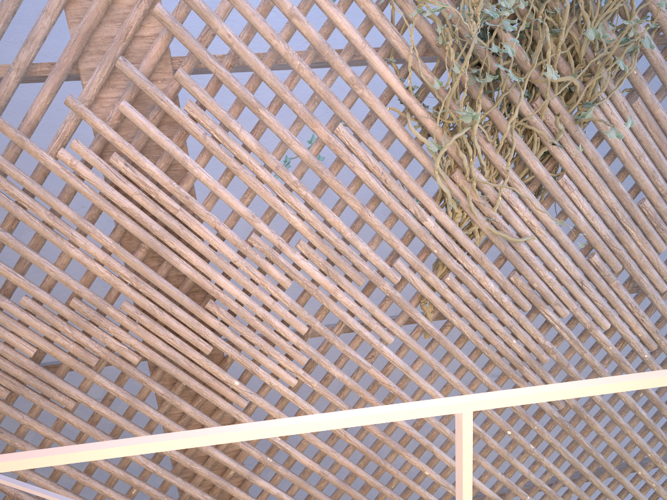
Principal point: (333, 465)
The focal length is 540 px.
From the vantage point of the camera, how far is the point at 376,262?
1.71 meters

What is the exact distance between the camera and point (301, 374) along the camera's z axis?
5.88 ft

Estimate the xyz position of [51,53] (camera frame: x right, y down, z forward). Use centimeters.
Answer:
(-135, -197, 256)

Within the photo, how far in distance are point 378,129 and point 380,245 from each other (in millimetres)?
573

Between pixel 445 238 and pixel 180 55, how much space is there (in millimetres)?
1914

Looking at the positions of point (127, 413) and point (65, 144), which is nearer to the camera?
point (65, 144)

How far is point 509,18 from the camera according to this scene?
1596mm

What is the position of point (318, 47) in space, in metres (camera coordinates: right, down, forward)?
(-0.04, -1.15, 1.47)

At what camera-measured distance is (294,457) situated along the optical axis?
1.90m

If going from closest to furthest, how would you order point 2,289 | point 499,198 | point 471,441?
point 471,441, point 2,289, point 499,198

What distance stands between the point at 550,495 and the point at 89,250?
6.20 ft

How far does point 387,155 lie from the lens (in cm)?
160

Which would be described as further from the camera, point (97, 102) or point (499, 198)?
point (499, 198)

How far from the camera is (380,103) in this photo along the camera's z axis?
1.55 metres

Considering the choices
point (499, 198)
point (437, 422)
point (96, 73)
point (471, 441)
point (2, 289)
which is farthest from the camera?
point (437, 422)

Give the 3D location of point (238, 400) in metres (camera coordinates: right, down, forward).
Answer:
(-0.31, -0.22, 1.78)

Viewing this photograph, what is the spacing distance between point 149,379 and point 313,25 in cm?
217

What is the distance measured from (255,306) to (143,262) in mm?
364

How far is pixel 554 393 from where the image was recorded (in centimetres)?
40

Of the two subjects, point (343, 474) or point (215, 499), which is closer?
point (215, 499)

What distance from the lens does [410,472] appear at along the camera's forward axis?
3.65m

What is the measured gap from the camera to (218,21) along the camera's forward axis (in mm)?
1397

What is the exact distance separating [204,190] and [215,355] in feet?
5.11
